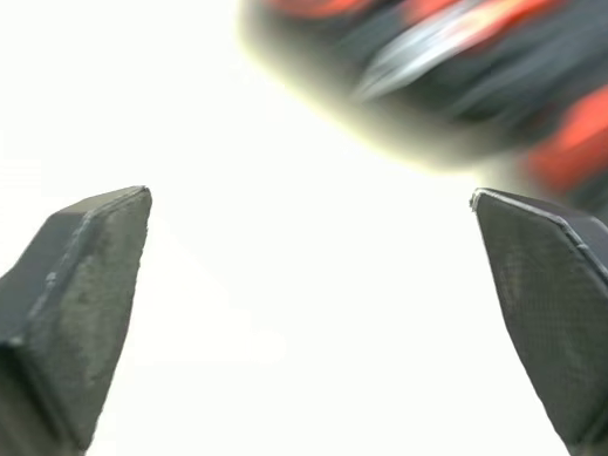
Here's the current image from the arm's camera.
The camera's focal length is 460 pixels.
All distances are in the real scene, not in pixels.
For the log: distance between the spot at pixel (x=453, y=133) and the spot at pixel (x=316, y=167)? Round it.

My estimate is 6 centimeters.

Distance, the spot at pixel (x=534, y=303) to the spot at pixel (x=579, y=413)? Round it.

Close to 2 centimeters.

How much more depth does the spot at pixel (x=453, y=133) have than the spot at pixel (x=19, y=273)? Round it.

My estimate is 13 centimeters.

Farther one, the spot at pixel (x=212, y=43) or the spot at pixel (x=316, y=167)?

The spot at pixel (x=212, y=43).

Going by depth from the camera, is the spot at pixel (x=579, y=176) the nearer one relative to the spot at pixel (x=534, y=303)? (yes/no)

no

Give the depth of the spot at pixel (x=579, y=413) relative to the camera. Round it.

7 centimeters from the camera.

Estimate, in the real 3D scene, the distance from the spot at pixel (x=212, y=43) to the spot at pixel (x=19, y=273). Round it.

It comes to 23 centimeters.

